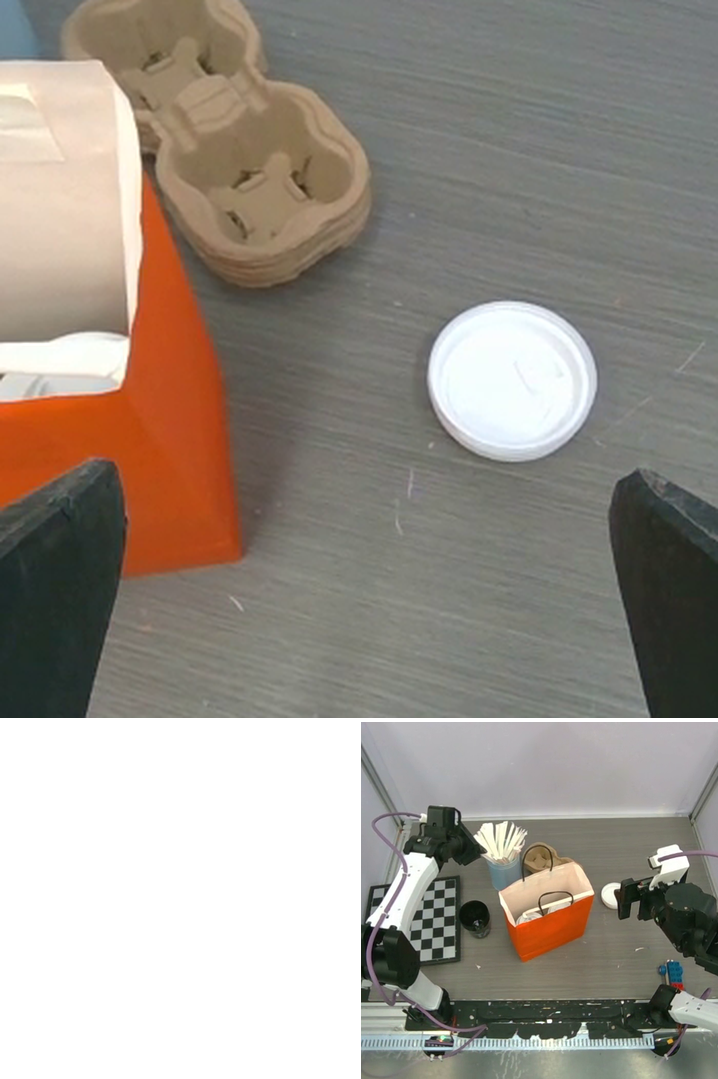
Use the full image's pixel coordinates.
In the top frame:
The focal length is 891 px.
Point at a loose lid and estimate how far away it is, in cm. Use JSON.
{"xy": [515, 382], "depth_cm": 50.0}
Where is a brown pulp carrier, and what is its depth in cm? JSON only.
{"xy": [230, 152], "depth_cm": 51.5}
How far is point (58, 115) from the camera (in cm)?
28.9
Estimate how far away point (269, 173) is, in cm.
53.4
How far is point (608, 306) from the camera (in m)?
0.545
